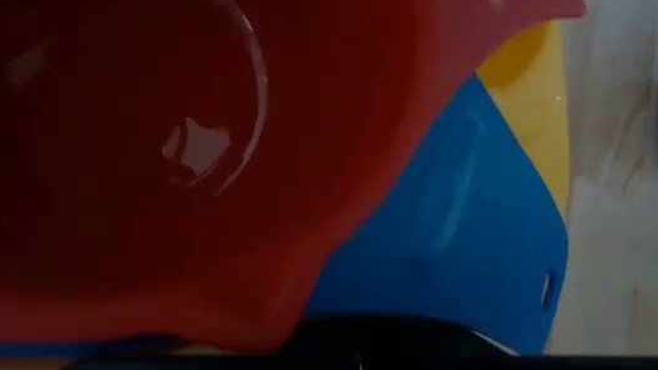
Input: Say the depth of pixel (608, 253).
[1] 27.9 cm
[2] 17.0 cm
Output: 2
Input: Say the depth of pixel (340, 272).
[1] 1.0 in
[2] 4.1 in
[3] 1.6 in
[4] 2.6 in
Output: 4
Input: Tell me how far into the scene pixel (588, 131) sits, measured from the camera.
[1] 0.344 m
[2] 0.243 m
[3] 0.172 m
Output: 3
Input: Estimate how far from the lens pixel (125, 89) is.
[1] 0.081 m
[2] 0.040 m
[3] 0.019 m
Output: 1
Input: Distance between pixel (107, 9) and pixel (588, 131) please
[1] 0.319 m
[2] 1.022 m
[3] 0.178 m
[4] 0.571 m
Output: 3
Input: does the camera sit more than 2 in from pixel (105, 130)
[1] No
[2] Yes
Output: 2
